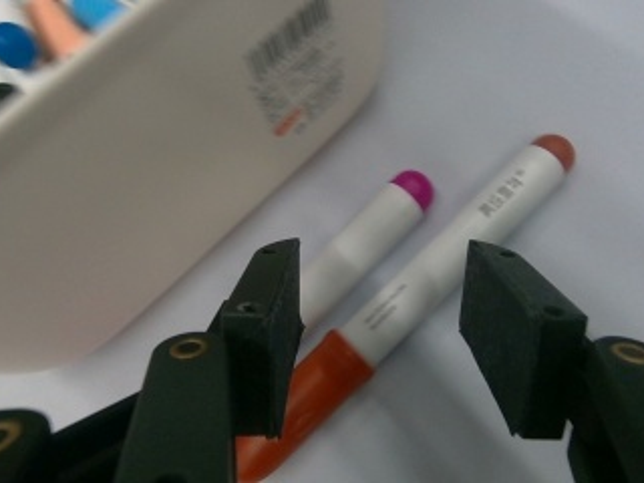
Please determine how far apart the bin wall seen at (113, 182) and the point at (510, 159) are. approx 11.8 centimeters
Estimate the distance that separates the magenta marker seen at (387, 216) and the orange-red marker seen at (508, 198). My estimate is 3.5 centimeters.
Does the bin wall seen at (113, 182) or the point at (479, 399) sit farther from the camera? I think the point at (479, 399).
